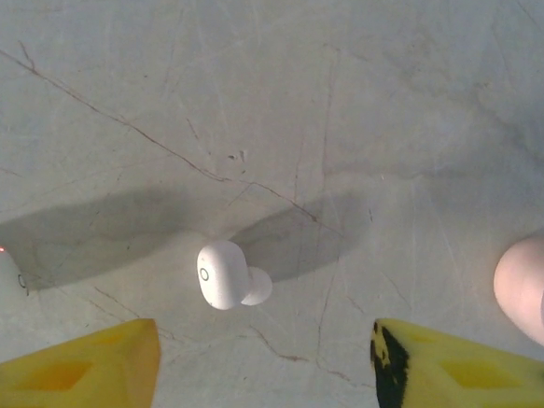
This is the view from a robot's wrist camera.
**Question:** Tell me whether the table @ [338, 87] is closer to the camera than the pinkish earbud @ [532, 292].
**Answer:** yes

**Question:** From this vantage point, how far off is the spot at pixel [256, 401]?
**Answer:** approximately 13.7 centimeters

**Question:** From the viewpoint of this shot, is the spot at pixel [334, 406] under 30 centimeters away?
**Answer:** yes

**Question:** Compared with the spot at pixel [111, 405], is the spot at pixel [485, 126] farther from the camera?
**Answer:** yes

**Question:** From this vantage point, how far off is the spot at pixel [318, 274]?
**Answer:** approximately 13.6 centimeters

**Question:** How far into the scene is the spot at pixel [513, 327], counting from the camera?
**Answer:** approximately 17.8 centimeters

